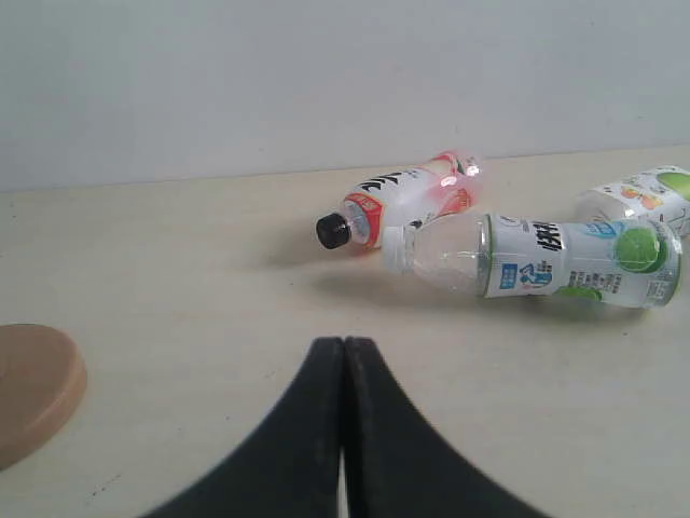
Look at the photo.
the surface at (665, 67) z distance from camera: 68cm
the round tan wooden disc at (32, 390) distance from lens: 35cm
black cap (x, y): (333, 231)
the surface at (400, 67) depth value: 64cm
